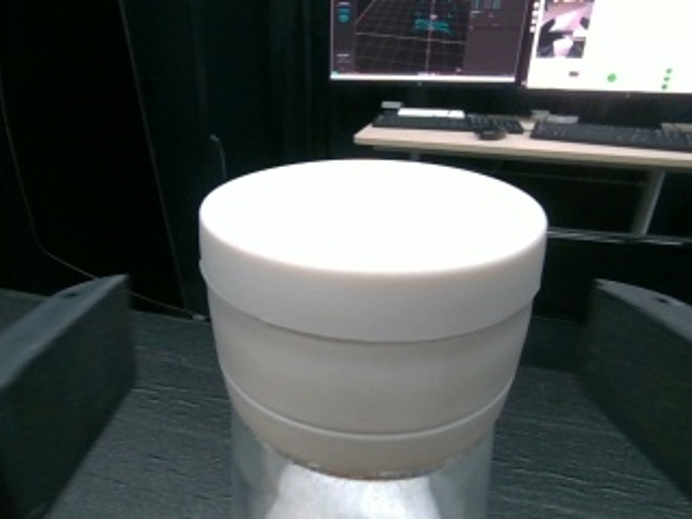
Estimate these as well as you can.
(1) Is pixel (314, 418) less than 9 cm from the camera? (yes/no)
Solution: Yes.
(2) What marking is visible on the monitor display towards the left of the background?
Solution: A grid of thin lines is visible on the dark display.
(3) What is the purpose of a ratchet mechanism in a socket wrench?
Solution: It allows the handle to swing back without turning the fastener, so that the wrench need not be removed between strokes.
(4) camera to the keyboard at (628, 135) distance pls
Answer in a sentence.
Solution: It's roughly 136.9 cm from the lens.
(5) Give me the range from the camera to pixel (344, 398). Tell me briefly.
Solution: Looks like 7.0 cm.
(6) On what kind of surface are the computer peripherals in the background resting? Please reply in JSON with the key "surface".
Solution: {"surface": "light-coloured desk"}
(7) Quick one: depth of pixel (461, 57)? Answer in a sentence.
Solution: The depth is 167.3 cm.
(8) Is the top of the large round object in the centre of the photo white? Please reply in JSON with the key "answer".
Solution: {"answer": "yes"}
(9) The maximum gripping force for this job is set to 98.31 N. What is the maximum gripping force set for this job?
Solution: 98.31 N
